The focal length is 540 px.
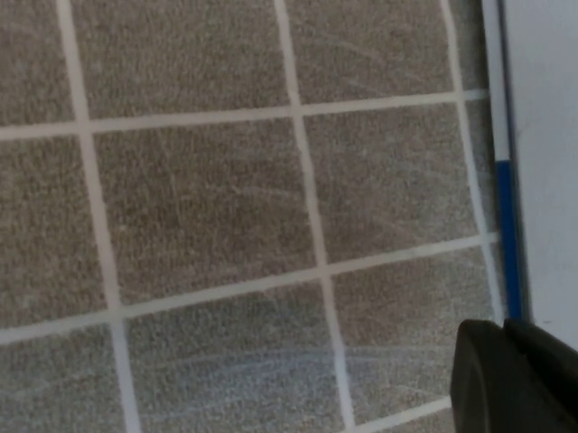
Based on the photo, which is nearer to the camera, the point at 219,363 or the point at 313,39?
the point at 219,363

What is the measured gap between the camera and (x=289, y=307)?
14.8cm

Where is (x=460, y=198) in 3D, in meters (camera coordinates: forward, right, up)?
(0.172, 0.055, 0.008)

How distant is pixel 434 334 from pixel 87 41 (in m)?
0.125

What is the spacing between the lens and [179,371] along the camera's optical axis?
13.6 cm

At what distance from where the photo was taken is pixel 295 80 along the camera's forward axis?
15.8 cm

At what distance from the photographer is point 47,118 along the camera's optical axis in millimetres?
133

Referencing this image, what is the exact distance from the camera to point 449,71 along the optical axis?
0.177 m

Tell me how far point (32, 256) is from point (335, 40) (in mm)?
103

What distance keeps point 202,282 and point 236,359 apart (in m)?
0.022

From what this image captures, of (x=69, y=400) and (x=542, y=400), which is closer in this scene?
(x=542, y=400)

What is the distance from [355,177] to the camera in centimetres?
16.0

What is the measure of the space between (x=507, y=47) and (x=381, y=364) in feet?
0.370

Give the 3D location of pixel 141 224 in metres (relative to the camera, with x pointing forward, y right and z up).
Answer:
(0.137, -0.036, 0.000)

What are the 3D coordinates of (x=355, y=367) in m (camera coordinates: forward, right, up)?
(0.152, 0.019, -0.040)

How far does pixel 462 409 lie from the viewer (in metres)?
0.109

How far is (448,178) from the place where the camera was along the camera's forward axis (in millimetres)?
172

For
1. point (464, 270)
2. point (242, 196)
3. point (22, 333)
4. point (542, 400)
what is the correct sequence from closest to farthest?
1. point (542, 400)
2. point (22, 333)
3. point (242, 196)
4. point (464, 270)

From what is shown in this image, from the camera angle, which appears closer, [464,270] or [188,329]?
[188,329]

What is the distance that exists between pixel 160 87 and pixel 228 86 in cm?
1.8

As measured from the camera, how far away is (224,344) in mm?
140

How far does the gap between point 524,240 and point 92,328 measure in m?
0.132

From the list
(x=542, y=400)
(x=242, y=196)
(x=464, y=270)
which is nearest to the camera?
(x=542, y=400)
